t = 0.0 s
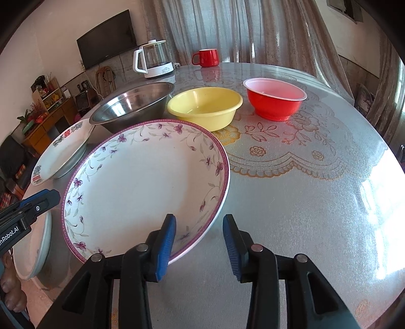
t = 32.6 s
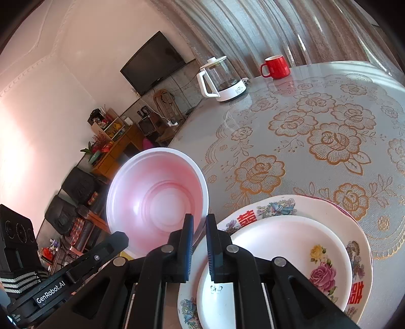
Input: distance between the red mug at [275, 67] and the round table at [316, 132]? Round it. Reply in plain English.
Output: Roughly 0.40 m.
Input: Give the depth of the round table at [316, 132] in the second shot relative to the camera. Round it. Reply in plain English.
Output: 0.22 m.
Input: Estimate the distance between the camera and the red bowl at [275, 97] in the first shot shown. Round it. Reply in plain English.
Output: I'd estimate 0.18 m.
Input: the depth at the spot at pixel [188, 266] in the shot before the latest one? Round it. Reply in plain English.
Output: 0.11 m or so.
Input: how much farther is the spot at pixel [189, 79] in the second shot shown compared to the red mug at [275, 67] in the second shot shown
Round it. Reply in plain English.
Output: by 1.35 m
